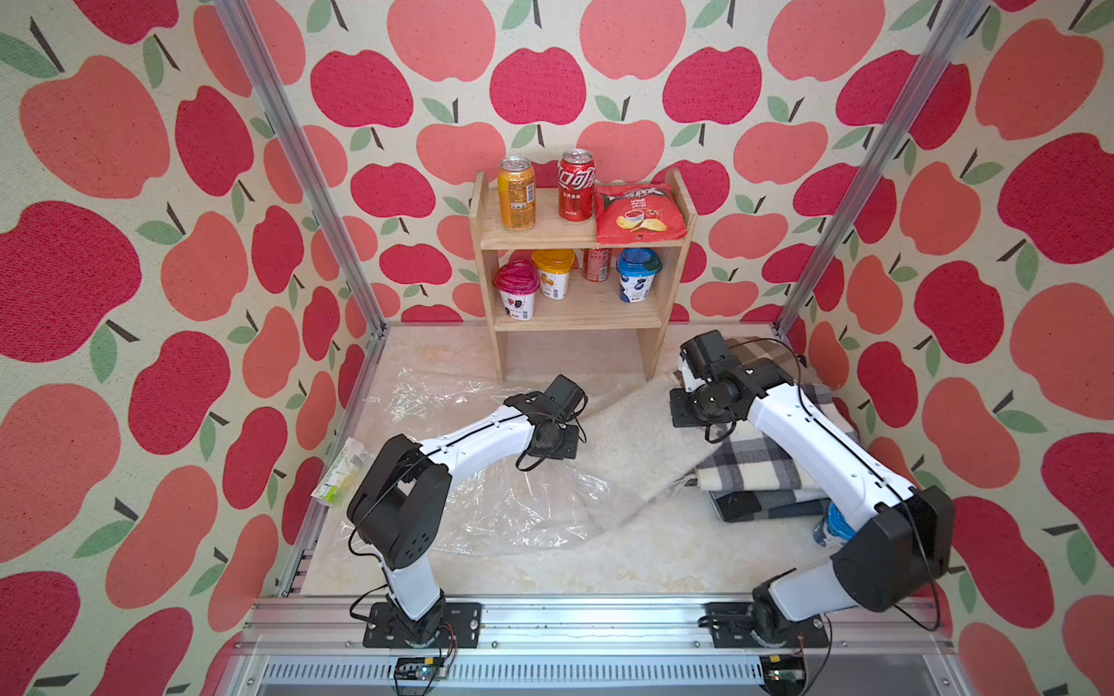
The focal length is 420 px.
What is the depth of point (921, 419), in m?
0.793
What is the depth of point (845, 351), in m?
1.004
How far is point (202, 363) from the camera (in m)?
0.651
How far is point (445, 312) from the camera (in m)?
1.241
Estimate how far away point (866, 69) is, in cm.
78.7
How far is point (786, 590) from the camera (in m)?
0.625
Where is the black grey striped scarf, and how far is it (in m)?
(732, 506), 0.850 m
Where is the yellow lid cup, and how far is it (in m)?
(554, 267), 0.924 m
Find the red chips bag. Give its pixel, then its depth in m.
(624, 214), 0.765 m
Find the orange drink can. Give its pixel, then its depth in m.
(516, 174), 0.718 m
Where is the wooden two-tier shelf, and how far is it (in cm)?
(589, 308), 98.2 cm
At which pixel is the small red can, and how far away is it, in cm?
(597, 263), 98.0 cm
